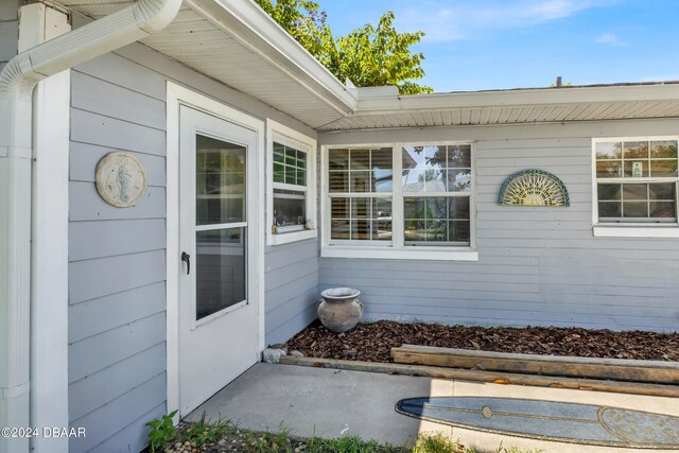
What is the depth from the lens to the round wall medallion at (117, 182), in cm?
213.7
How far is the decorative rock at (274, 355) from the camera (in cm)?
369.5
